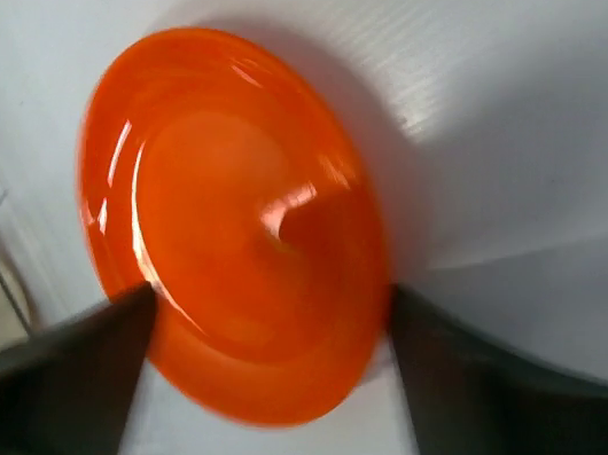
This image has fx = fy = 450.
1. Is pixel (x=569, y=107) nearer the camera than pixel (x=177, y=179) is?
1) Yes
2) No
1)
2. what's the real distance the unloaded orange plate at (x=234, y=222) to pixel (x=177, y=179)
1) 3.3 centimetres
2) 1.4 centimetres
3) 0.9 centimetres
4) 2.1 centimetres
1)
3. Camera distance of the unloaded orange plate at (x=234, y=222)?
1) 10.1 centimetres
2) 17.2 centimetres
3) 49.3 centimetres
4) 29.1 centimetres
2)
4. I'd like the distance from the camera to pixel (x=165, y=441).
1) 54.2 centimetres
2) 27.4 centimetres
2)
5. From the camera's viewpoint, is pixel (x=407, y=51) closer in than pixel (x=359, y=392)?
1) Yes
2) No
1)
